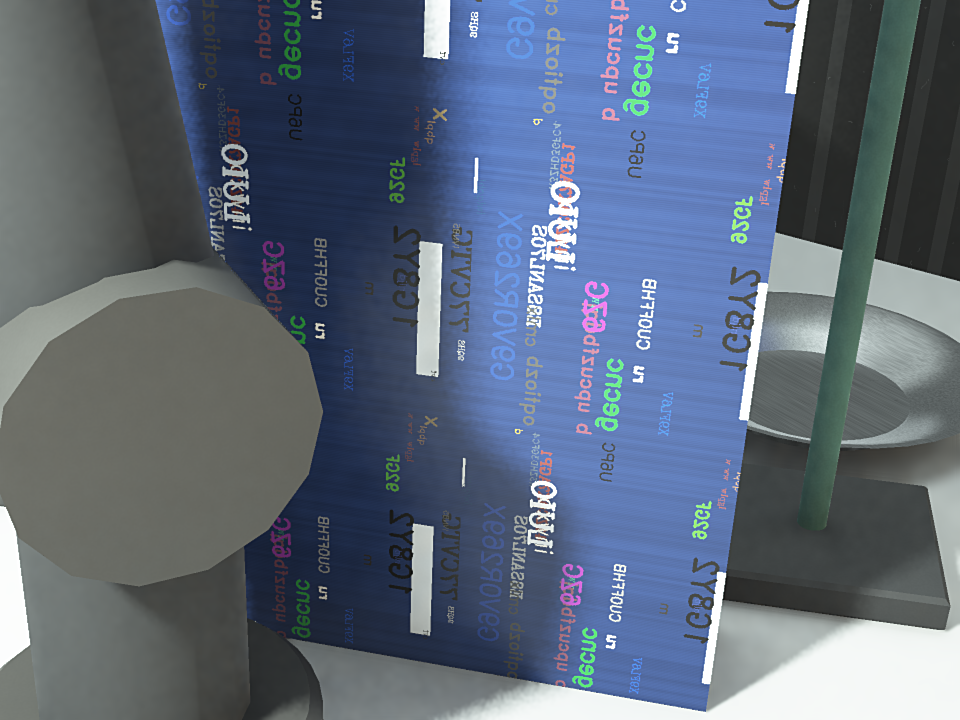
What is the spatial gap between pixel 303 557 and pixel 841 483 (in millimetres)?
247

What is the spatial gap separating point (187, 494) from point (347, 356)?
4.57 inches

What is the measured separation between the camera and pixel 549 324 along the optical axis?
44.8 cm

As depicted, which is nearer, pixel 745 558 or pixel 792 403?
pixel 745 558

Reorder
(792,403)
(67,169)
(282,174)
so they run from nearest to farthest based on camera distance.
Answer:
1. (67,169)
2. (282,174)
3. (792,403)

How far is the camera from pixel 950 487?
25.45 inches

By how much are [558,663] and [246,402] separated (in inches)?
7.71

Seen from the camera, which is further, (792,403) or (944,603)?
(792,403)

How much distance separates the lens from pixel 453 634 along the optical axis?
51.0cm

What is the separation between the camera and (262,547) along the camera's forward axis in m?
0.512

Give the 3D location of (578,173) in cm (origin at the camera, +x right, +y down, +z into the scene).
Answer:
(3.0, -5.6, 42.4)

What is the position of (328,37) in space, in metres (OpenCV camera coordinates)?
(-0.045, -0.097, 0.423)

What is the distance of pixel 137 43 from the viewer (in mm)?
330

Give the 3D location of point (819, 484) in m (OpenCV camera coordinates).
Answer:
(0.138, 0.050, 0.572)

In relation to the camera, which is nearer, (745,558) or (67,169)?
(67,169)

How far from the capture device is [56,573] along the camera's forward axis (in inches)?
15.21

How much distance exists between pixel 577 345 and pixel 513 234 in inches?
1.64

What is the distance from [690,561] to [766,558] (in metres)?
0.099

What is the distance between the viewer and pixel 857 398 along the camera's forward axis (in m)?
0.713

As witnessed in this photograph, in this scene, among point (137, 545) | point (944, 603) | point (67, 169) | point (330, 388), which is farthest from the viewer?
point (944, 603)

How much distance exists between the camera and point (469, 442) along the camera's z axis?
47.4 centimetres

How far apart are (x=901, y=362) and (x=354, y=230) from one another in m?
0.393

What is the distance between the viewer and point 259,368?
0.358 meters
